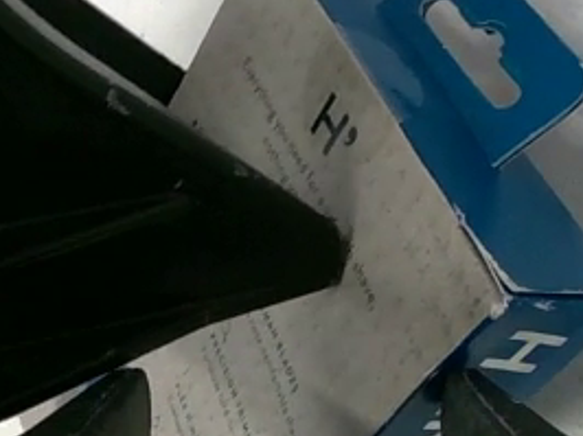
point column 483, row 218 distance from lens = 14.3 centimetres
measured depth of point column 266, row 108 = 18.8 centimetres
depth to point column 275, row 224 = 15.2 centimetres
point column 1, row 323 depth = 13.7 centimetres
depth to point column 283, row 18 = 18.6 centimetres
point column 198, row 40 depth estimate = 28.6 centimetres
